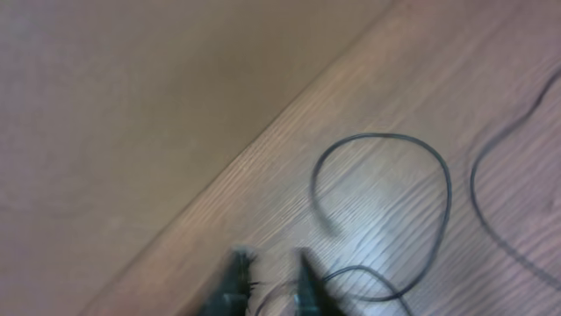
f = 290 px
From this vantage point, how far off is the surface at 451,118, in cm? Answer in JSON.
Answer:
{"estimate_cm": 42.4}
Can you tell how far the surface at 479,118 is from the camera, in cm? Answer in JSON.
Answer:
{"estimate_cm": 41.0}
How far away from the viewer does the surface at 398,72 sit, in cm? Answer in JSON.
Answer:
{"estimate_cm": 47.9}
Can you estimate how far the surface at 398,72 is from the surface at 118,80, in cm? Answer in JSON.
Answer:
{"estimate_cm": 41.7}
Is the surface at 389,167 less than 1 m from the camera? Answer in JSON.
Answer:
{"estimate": true}
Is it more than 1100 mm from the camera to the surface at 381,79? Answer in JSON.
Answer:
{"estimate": false}
